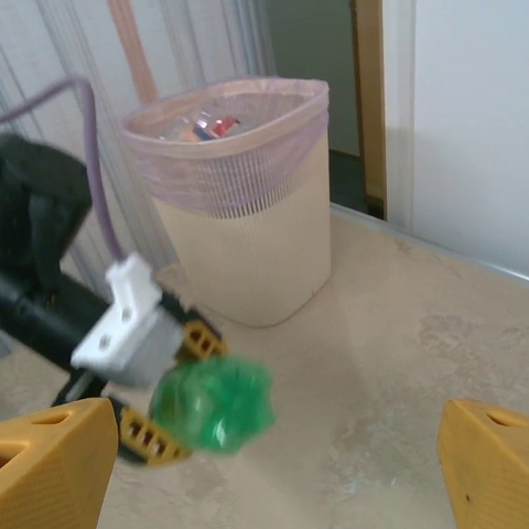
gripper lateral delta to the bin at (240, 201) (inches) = left by 1.8
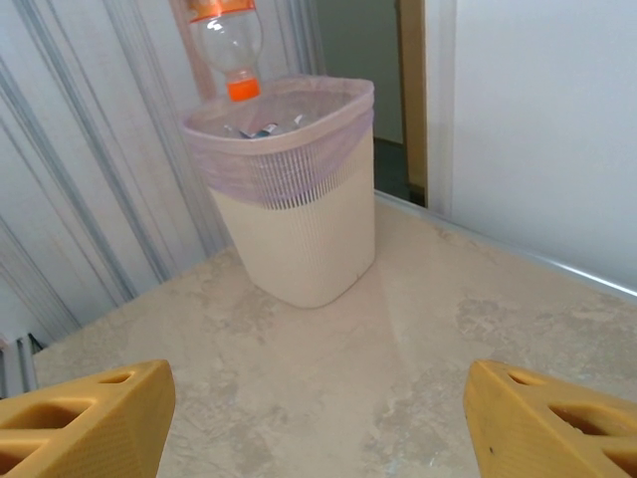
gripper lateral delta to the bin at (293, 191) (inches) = left by 1.4
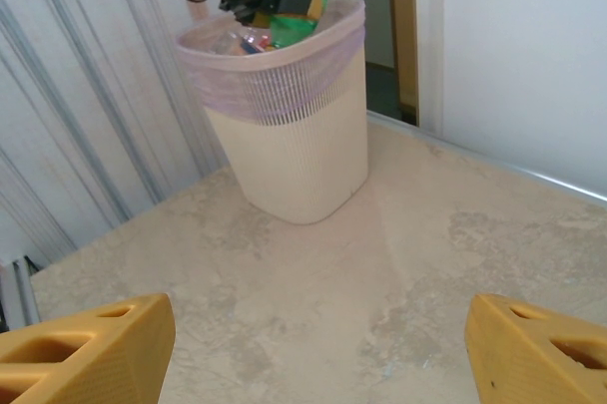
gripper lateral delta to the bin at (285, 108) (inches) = left by 1.9
